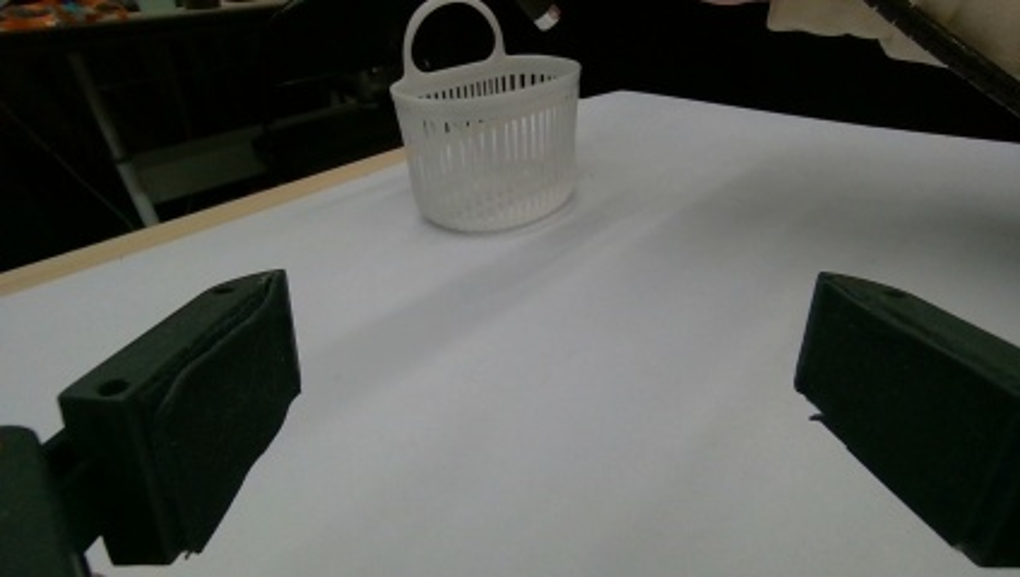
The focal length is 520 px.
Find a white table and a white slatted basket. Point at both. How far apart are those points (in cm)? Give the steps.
White table: pixel (672, 299), depth ≈ 29.4 cm
White slatted basket: pixel (487, 150), depth ≈ 32.9 cm
Difference in the image plane ≈ 14.1 cm
Depth difference = 32.9 - 29.4 = 3.5 cm
Distance = √(difference in the image plane² + depth difference²) = √(14.1² + 3.5²) = 14.5 cm
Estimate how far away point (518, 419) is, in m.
0.224
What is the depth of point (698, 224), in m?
0.368
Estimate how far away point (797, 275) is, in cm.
30.8
